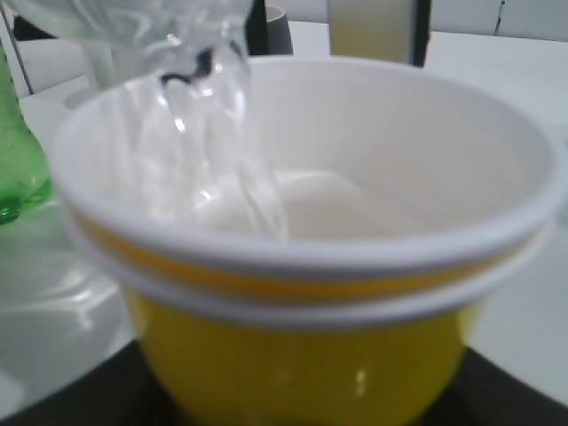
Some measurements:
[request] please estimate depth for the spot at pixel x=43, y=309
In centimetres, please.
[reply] approximately 19.7 cm
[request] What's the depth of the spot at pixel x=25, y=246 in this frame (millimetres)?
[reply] approximately 236 mm
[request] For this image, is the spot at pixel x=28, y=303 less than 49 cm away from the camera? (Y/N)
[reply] Y
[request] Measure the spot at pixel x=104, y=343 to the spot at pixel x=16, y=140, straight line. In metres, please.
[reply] approximately 0.140 m
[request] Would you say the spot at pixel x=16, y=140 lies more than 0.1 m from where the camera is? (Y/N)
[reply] Y
